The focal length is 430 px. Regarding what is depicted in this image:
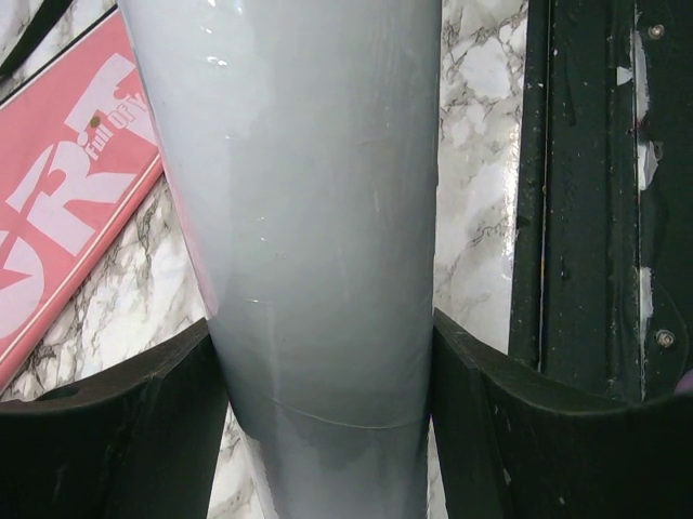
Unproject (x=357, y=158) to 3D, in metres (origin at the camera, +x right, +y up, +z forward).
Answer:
(0.001, 0.019, 0.075)

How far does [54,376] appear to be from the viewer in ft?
1.147

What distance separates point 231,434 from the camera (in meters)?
0.319

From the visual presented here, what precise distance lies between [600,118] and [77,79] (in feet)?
1.505

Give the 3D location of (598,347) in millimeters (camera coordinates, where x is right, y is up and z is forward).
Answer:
(173, -58, 293)

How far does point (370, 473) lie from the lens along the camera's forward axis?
110mm

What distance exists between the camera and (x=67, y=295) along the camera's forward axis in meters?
0.352

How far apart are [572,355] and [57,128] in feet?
1.558

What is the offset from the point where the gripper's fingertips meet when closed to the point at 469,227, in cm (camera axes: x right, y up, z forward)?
(9.8, 4.7, 17.4)

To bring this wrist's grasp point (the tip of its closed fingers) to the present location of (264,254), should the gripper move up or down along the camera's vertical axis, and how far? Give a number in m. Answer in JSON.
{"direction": "up", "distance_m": 0.021}

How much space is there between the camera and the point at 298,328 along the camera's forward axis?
8.8cm

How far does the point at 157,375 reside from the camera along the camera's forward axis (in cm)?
8.6

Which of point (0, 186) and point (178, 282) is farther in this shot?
point (0, 186)

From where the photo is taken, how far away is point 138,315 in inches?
13.77

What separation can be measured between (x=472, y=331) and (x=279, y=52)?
0.274 metres

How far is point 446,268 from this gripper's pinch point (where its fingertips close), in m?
0.189

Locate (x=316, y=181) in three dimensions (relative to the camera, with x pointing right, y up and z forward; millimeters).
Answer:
(-6, 15, 75)

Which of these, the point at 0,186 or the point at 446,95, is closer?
the point at 446,95

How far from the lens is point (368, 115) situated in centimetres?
7.2

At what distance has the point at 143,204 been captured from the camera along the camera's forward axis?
1.217 ft

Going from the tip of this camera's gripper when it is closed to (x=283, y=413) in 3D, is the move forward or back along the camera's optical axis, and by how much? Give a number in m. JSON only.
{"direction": "back", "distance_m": 0.049}

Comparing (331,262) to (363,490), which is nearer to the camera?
(331,262)

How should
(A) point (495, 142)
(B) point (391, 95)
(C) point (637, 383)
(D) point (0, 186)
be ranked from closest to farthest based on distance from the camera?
(B) point (391, 95) → (C) point (637, 383) → (A) point (495, 142) → (D) point (0, 186)

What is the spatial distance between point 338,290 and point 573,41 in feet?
1.217

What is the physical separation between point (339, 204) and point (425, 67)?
2.9 centimetres

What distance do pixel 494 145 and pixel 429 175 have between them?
0.276m

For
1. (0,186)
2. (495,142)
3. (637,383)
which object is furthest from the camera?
(0,186)
